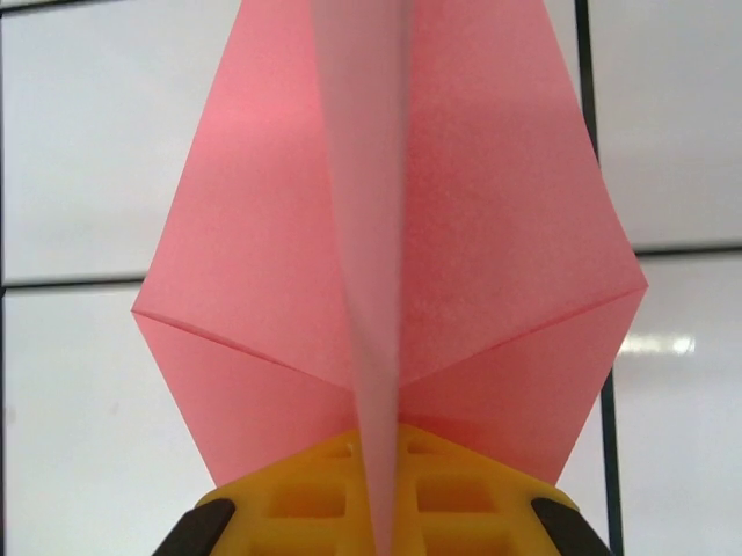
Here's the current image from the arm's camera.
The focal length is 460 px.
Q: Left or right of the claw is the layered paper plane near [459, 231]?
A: Right
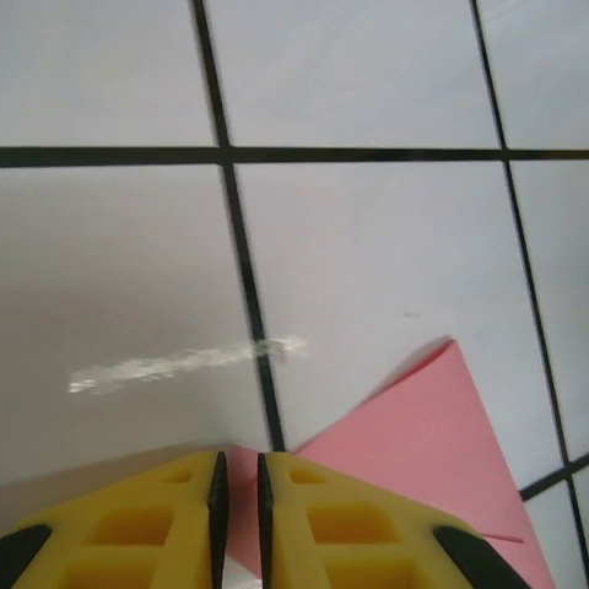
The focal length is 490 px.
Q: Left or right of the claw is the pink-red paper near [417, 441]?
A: Right
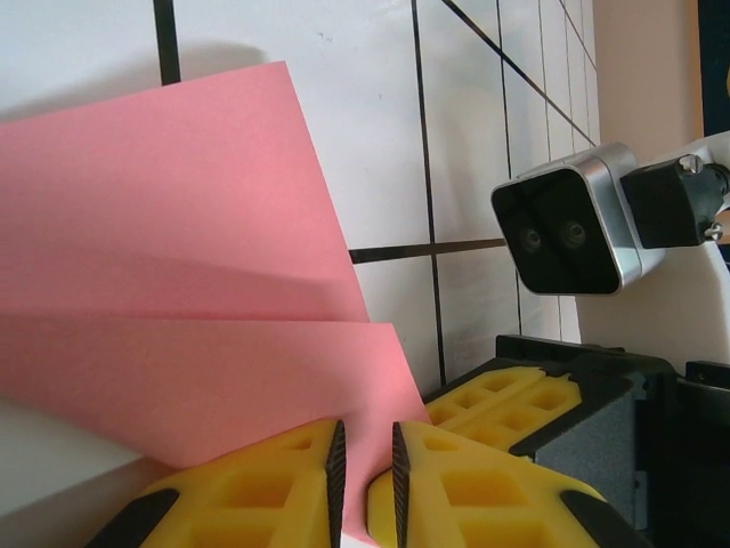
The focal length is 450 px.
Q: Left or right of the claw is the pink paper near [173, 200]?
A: Left
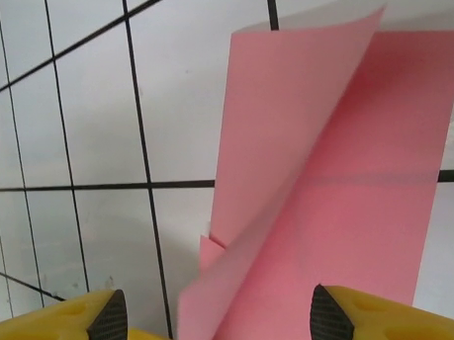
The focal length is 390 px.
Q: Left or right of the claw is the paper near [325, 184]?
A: Right
